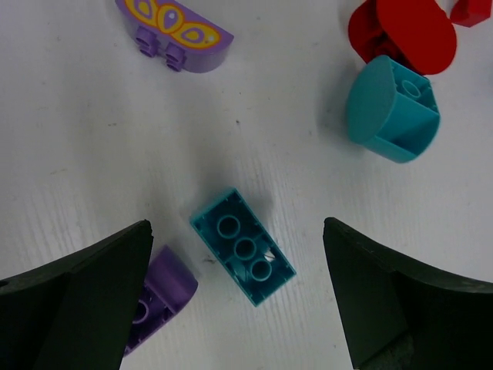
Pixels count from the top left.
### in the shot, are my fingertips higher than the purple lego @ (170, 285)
Yes.

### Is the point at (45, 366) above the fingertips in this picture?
No.

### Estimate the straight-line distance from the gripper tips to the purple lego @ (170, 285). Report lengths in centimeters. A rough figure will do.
Roughly 5 cm.

